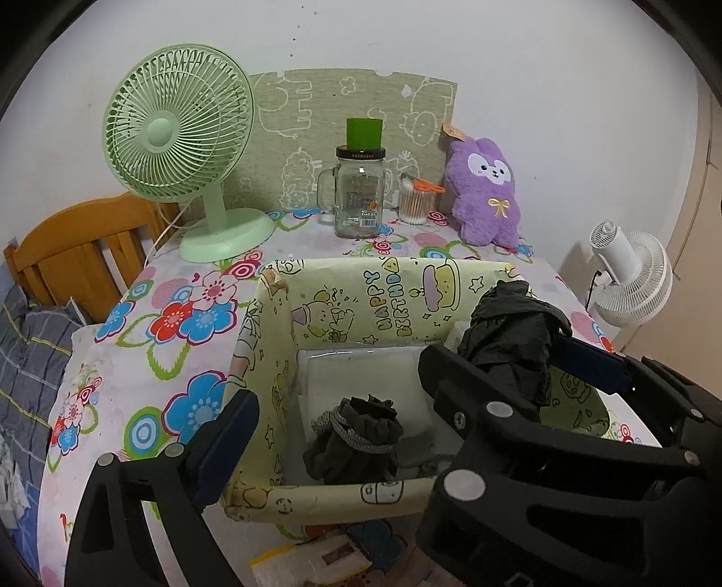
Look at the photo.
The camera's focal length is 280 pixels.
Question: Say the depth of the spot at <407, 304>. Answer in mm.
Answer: 214 mm

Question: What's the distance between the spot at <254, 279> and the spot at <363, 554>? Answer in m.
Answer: 0.324 m

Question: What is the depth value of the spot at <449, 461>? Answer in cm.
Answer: 17.4 cm

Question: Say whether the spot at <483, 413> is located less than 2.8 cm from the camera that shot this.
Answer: No

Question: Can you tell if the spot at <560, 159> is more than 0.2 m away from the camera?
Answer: Yes

